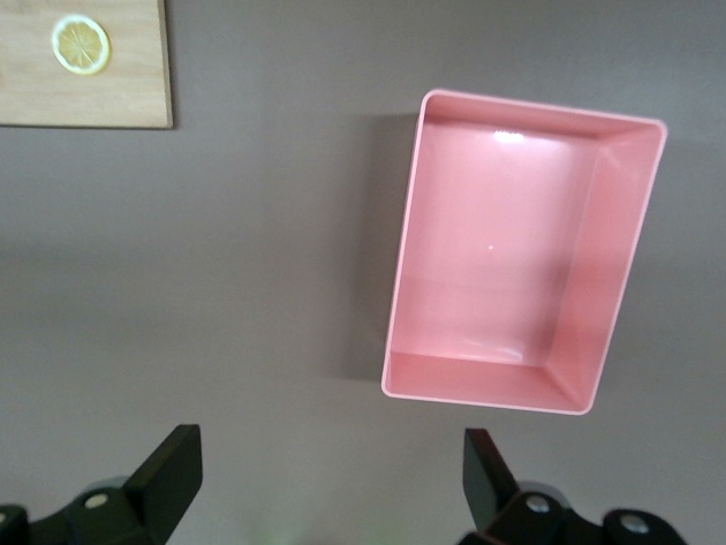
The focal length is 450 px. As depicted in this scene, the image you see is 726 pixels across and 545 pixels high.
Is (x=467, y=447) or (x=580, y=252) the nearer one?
(x=467, y=447)

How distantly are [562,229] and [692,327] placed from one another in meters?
0.227

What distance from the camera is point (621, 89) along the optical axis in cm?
50.9

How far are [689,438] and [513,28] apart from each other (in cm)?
59.9

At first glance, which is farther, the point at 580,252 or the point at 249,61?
the point at 580,252

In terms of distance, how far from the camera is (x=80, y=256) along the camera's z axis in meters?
0.550

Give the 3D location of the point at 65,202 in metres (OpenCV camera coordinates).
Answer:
(-0.359, -0.085, 0.535)

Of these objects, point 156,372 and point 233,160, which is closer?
point 233,160

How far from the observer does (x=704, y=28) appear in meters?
0.494

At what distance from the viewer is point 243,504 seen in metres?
0.640

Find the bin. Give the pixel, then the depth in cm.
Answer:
[519, 254], 55.6 cm

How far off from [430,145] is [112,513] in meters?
0.489

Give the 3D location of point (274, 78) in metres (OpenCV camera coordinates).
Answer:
(-0.100, -0.219, 0.504)

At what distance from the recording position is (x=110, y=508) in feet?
0.337

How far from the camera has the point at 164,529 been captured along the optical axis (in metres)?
0.123

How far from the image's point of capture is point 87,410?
60.1 centimetres

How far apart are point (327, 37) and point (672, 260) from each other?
50.2 centimetres

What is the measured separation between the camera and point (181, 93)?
507 mm
